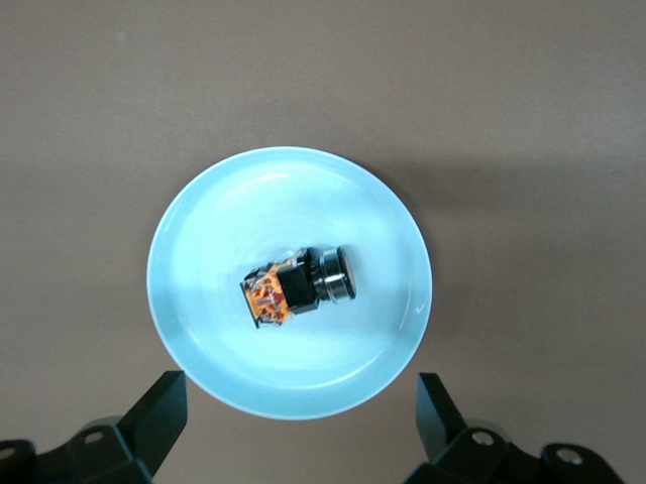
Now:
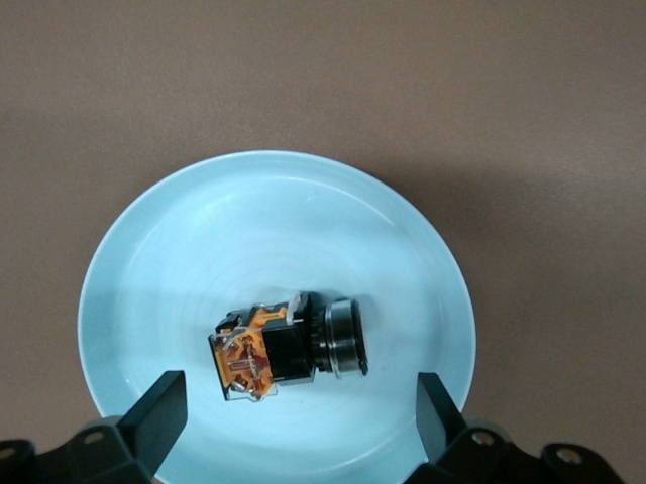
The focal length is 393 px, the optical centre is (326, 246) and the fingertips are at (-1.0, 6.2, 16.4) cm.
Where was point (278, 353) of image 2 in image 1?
[290, 288]
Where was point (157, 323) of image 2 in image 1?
[201, 283]
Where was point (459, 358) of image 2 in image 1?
[422, 292]
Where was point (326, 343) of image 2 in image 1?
[322, 278]
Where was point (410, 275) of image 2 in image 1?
[383, 232]
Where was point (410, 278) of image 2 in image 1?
[383, 234]
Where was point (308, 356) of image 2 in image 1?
[311, 289]
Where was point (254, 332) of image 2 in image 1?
[271, 275]
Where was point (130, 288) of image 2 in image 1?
[180, 261]
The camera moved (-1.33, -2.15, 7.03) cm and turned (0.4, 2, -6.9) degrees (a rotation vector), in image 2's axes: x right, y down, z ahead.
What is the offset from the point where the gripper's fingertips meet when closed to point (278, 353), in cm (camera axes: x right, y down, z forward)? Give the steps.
In image 1: (290, 288)
Lens distortion: small
With the camera's turn undone = (290, 288) rotated by (-0.4, -2, 6.9) degrees = (271, 285)
Parallax in y = 285 − 353 = -68 px
Pixels from centre = 285 − 246 = 39 px
Depth = (focal length × move down − pixels from centre × move ahead) / parallax = (393 × (-2.15) − 39 × 7.03) / (-68) = (-844.95 − 274.17) / (-68) = -1119.12 / (-68) = 16.5 cm
Right of the camera = (x − centre x) × depth / focal length = (278 − 326) × 16.5 / 393 = -2.0 cm
Down from the camera = (y − centre y) × depth / focal length = (353 − 246) × 16.5 / 393 = 4.5 cm
From the fingertips = (right, down, depth) − fingertips = (-2.0, 4.5, 16.5) − (-1.0, 6.2, 16.4) = (-1.0, -1.7, 0.1) cm
If I closed now, would that point be between the fingertips? maybe
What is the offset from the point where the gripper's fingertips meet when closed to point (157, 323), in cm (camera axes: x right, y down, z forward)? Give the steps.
In image 1: (201, 283)
Lens distortion: small
With the camera's turn undone = (201, 283) rotated by (-0.4, -2, 6.9) degrees = (182, 270)
Parallax in y = 270 − 323 = -53 px
Pixels from centre = 270 − 246 = 24 px
Depth = (focal length × move down − pixels from centre × move ahead) / parallax = (393 × (-2.15) − 24 × 7.03) / (-53) = (-844.95 − 168.72) / (-53) = -1013.67 / (-53) = 19.1 cm
Right of the camera = (x − centre x) × depth / focal length = (157 − 326) × 19.1 / 393 = -8.2 cm
Down from the camera = (y − centre y) × depth / focal length = (323 − 246) × 19.1 / 393 = 3.7 cm
From the fingertips = (right, down, depth) − fingertips = (-8.2, 3.7, 19.1) − (-1.0, 6.2, 16.4) = (-7.2, -2.5, 2.7) cm
If I closed now, would that point be between the fingertips? no
